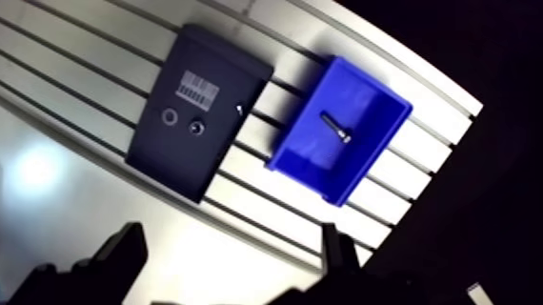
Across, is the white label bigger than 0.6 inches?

yes

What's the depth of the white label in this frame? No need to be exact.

approximately 18 inches

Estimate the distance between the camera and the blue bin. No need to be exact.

approximately 19 inches

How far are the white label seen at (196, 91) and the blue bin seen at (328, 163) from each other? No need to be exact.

approximately 8 inches

